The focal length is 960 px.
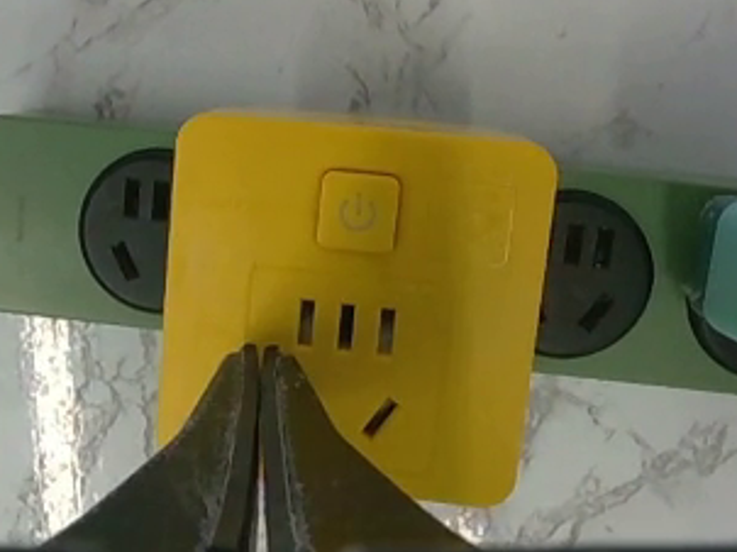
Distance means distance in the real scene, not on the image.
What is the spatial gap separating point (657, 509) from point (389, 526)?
0.618ft

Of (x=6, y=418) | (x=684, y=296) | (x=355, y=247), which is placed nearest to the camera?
(x=355, y=247)

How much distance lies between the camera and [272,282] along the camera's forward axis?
0.479 ft

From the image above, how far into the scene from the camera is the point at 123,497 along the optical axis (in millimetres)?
90

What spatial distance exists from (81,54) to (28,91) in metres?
0.017

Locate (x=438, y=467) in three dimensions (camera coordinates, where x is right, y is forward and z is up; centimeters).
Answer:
(1.0, 15.0, -2.9)

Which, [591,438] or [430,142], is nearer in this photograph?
[430,142]

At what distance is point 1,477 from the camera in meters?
0.250

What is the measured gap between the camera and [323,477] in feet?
0.311

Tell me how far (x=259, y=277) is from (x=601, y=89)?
123 mm

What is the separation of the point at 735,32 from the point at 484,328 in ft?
0.419

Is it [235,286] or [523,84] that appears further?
[523,84]

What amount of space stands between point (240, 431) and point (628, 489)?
6.63 inches

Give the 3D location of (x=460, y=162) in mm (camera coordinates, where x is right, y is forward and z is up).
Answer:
(13, 145, 17)

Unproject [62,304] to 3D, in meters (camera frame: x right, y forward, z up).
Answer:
(-0.070, 0.213, -0.006)

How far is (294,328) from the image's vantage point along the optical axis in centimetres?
14.7

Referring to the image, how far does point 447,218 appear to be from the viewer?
0.145 metres

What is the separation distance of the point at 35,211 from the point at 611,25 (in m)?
0.142

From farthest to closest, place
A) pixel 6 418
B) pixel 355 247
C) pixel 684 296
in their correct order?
pixel 6 418 > pixel 684 296 > pixel 355 247

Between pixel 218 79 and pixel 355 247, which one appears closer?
pixel 355 247

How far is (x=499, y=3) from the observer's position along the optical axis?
23.0 cm

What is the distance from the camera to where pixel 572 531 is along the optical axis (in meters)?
0.255

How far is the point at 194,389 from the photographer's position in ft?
0.490
